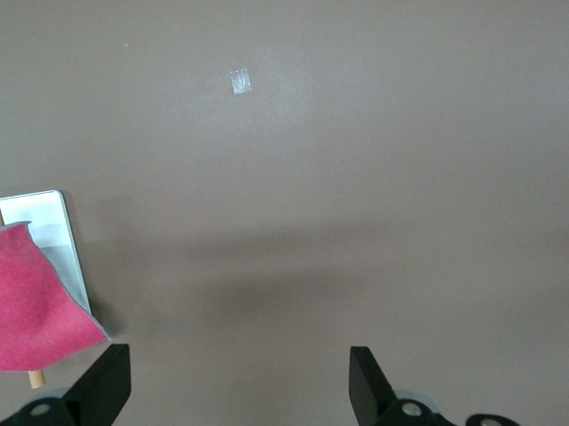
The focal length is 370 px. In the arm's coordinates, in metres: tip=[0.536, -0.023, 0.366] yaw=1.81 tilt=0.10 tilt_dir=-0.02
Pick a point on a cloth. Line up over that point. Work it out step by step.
Cloth: pixel (19, 322)
Going straight down, the gripper lands at: (264, 208)
Error right in the picture ≈ -0.296 m
Error up in the picture ≈ -0.117 m
Picture right, in the arm's axes = (cos(yaw), sin(yaw)) = (cos(1.81), sin(1.81)) = (-0.237, 0.972)
Picture up, in the arm's axes = (-sin(yaw), cos(yaw)) = (-0.972, -0.237)
Move = error right × picture right + error up × picture up = -0.296 × (-0.237, 0.972) + (-0.117) × (-0.972, -0.237) = (0.184, -0.260) m
Target = tip + move = (0.536, -0.023) + (0.184, -0.260) = (0.720, -0.283) m
Distance to move = √(0.184² + (-0.260)²) = 0.319 m
Lined up to begin with (within 0.02 m)? 0.319 ≥ 0.02, so no
